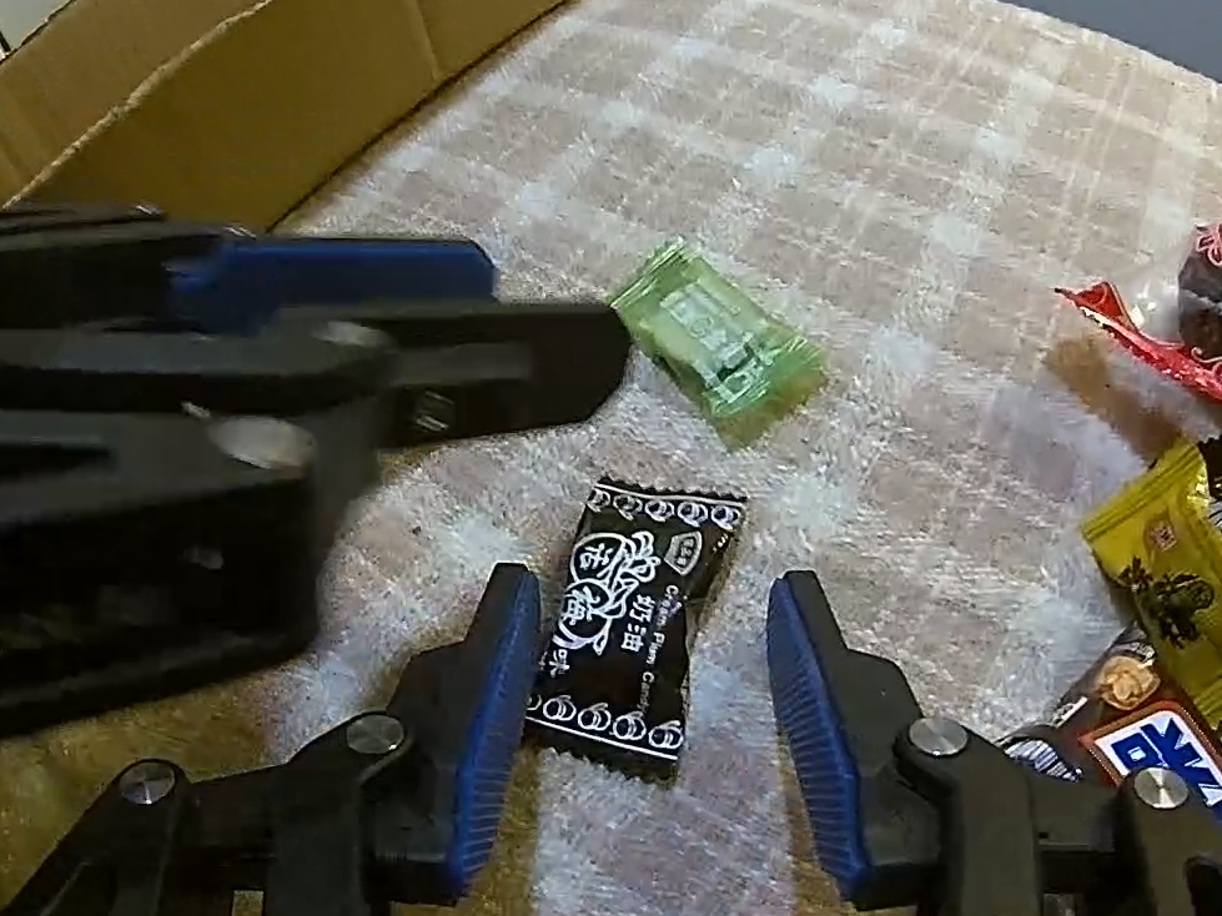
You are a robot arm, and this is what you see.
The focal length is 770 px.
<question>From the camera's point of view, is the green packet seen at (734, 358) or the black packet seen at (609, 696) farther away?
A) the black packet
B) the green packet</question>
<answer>B)</answer>
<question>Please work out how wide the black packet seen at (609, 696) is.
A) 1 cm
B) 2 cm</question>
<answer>B)</answer>
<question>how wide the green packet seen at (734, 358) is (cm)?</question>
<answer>2 cm</answer>
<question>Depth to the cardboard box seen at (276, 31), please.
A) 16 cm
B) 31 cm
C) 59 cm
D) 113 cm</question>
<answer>A)</answer>
